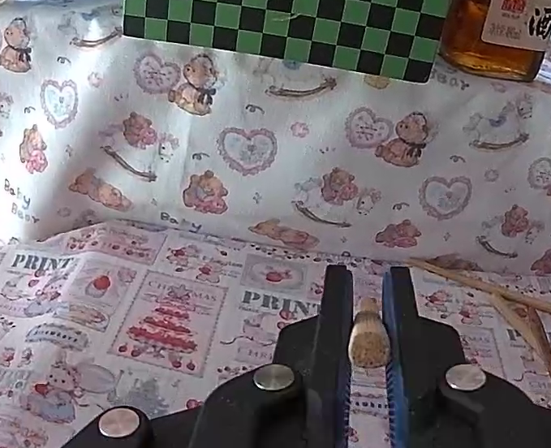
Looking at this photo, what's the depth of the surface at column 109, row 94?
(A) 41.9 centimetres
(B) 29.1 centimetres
B
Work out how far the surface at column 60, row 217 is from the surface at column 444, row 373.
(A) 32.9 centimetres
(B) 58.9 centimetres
A
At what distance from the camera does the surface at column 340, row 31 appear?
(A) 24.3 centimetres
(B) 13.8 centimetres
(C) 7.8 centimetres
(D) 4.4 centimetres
A
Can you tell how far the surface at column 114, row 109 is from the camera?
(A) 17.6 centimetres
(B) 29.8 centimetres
B
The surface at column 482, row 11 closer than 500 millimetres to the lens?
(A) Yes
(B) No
A
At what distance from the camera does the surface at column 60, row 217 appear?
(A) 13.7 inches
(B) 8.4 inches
A
